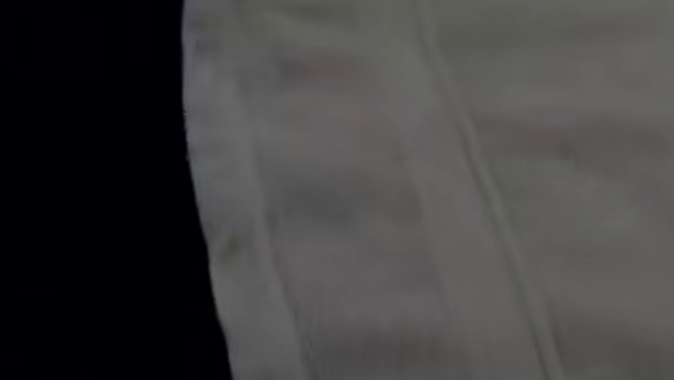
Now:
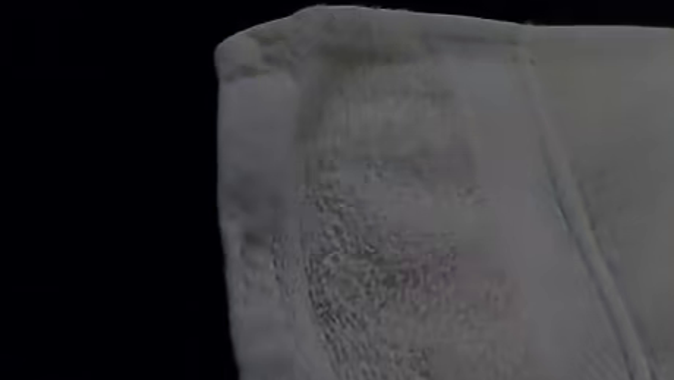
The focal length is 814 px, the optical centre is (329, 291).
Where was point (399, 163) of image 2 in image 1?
[303, 11]
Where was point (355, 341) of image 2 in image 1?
[259, 106]
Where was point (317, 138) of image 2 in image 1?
out of view
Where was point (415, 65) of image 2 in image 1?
out of view
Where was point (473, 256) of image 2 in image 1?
[348, 65]
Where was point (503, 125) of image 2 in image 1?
out of view
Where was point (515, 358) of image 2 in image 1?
[370, 124]
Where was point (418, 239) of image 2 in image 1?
[310, 53]
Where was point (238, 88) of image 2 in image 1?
out of view
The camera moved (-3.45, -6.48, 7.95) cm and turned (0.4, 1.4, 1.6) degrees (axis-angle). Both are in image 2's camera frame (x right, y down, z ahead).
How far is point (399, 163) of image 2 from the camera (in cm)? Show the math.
Match in image 1: (303, 11)
Lens distortion: too large to triangulate
Depth by eye ≈ 18.6 cm
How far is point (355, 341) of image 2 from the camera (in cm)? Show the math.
Match in image 1: (259, 106)
Lens distortion: small
Corrected for the turn = (259, 106) rotated by (-0.4, -1.4, -1.6) degrees = (234, 114)
Disparity in y = 114 - 341 = -227 px
Pixels from centre = 114 - 291 = -177 px
Depth = (focal length · move down - pixels from centre · move ahead) / disparity = (814 · (-6.48) - (-177) · 7.95) / (-227) = (-5274.72 - (-1407.15)) / (-227) = -3867.57 / (-227) = 17.0 cm
